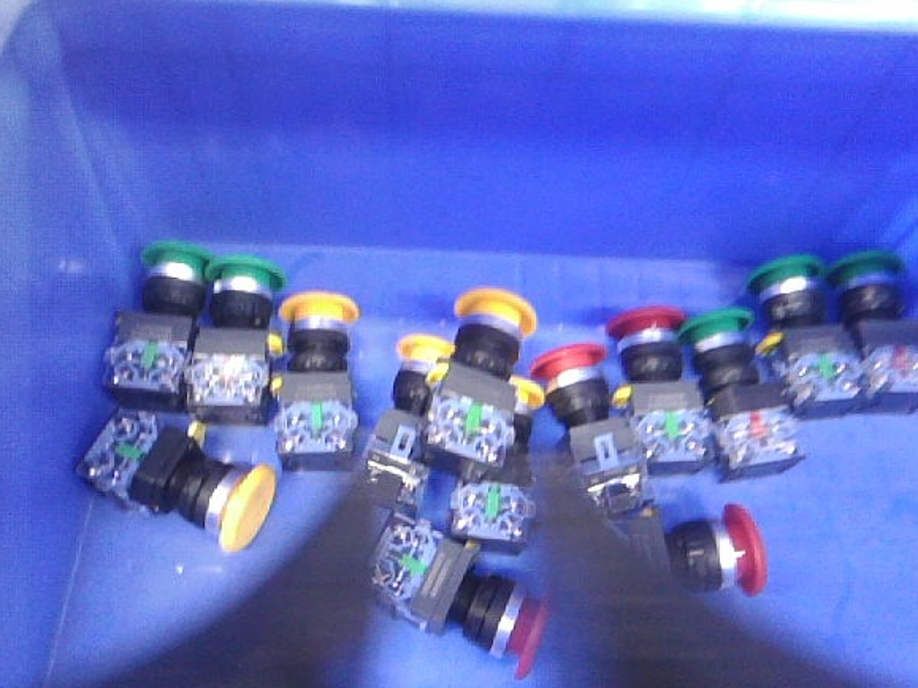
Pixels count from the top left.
[request] If you covered the right half of this photo with your hand, would most of the yellow round domed push-button cap near (251, 500) still be visible?
[reply] Yes
[request] Where, right or left, would the yellow round domed push-button cap near (251, 500) be in a left-right mirrored copy of the picture?
[reply] Right
